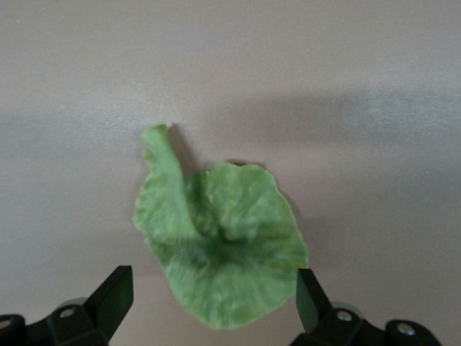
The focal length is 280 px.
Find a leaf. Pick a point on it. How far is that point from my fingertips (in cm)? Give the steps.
Where the fingertips would meet: at (215, 281), depth ≈ 16.4 cm
Leaf: at (219, 246), depth ≈ 19.0 cm
Forward = object depth - fingertip depth = 19.0 - 16.4 = 2.6 cm
Right of the fingertips ≈ 0.1 cm
Down from the fingertips ≈ -1.5 cm
Total distance = √(forward² + right² + down²) = √(2.6² + 0.1² + (-1.5)²) = 3.0 cm
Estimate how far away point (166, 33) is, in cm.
17.0
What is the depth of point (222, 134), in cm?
18.0
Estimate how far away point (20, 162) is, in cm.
19.0
